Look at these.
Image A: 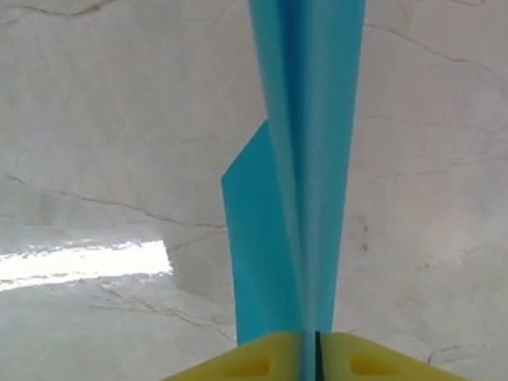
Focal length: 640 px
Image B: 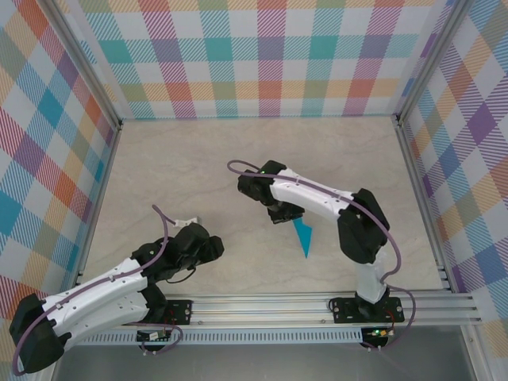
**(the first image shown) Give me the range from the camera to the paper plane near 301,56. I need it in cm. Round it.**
21

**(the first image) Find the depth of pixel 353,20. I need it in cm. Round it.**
21

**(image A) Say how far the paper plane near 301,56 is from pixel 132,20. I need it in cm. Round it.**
6

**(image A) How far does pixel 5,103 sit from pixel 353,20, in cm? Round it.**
11

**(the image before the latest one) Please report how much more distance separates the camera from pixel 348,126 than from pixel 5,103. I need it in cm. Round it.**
3

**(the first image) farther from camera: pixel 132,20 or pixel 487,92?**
pixel 487,92

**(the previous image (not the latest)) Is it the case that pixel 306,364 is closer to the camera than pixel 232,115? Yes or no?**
yes

